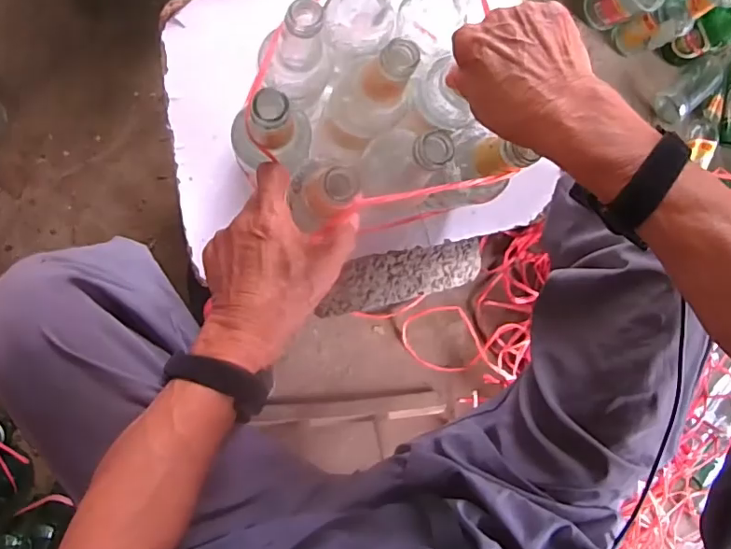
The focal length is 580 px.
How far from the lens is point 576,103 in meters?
0.304

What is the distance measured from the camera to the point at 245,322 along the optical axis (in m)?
0.395

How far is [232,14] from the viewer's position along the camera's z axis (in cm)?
59.6

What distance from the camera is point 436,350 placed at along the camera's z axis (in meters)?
0.849

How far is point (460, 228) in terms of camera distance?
650 millimetres

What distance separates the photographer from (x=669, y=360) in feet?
1.350

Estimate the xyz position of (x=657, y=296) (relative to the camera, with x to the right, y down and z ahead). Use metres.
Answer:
(0.229, 0.025, 0.415)

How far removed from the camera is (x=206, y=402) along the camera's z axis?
14.46 inches

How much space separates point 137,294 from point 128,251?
6.15 inches

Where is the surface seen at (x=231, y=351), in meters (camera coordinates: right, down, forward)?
(-0.091, 0.055, 0.386)

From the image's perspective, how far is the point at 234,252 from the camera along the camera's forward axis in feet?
1.335

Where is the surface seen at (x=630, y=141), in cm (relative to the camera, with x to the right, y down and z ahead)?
(15.1, -7.0, 29.6)

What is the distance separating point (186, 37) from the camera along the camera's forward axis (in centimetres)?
59.0

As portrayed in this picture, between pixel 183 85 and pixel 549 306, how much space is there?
0.448 meters
